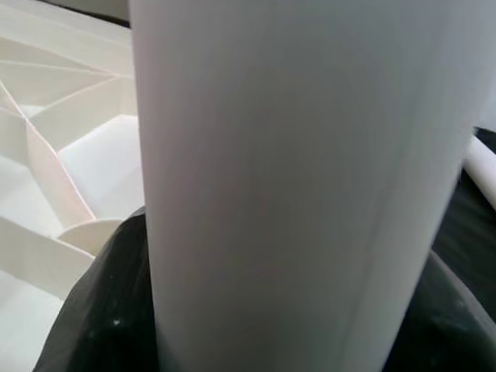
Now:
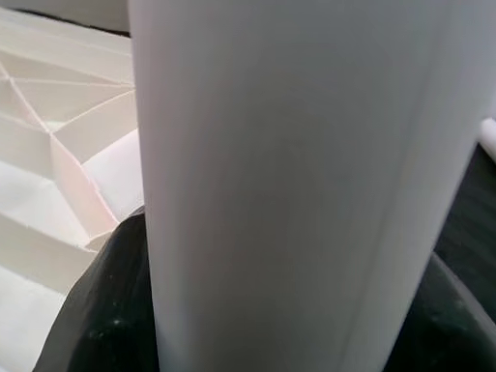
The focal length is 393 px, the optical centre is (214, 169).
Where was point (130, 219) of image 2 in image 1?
on the gripper
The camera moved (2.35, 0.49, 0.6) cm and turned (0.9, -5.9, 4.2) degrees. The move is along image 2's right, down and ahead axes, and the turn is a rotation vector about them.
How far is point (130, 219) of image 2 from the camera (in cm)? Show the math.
Same point in image 1: it moves with the camera, so can't triangulate
Estimated depth ≈ 7.3 cm
